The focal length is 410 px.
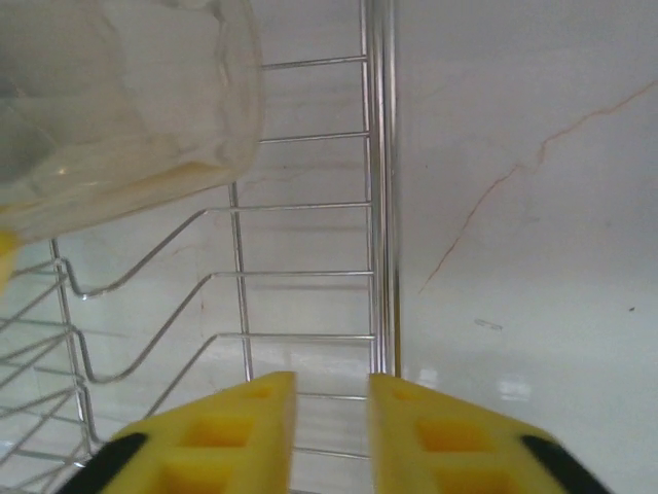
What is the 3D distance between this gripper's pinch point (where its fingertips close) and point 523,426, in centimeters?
4.2

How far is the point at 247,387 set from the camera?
0.081m

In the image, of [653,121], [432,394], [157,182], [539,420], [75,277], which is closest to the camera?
[432,394]

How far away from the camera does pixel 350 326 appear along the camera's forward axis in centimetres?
21.1

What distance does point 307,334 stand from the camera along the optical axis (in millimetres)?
217

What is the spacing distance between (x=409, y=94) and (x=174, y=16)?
4.91 inches

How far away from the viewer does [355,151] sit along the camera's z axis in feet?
0.633

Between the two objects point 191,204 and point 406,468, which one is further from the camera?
point 191,204

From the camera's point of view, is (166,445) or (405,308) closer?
(166,445)

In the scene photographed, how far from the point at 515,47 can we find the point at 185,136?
0.164 meters

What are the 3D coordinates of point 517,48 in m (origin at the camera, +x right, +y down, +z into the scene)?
(0.080, -0.084, 0.169)

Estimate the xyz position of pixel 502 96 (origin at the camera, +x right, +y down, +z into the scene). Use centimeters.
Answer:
(7.6, -6.5, 17.4)

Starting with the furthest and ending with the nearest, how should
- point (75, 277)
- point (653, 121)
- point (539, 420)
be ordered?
1. point (75, 277)
2. point (539, 420)
3. point (653, 121)

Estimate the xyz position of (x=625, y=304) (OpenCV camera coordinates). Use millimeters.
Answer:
(133, 25, 177)

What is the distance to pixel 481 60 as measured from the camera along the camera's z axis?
0.567 ft

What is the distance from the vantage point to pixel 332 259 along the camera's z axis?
0.206 metres

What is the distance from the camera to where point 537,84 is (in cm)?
17.0

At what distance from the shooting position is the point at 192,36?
201 mm

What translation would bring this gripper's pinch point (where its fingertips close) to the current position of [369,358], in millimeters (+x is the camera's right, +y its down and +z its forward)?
(21, 25, 118)

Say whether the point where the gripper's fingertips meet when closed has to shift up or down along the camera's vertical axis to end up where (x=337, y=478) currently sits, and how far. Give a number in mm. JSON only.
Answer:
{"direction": "down", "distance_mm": 99}

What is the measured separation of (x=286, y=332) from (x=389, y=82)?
0.137 m

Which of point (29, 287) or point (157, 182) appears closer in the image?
point (157, 182)

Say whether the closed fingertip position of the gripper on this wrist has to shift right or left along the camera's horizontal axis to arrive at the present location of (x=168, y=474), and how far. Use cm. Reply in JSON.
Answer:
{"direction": "left", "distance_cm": 2.5}

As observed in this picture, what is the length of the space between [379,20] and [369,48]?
1.3cm

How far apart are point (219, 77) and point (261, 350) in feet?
0.479

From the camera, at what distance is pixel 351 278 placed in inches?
8.10

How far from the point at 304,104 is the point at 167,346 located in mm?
161
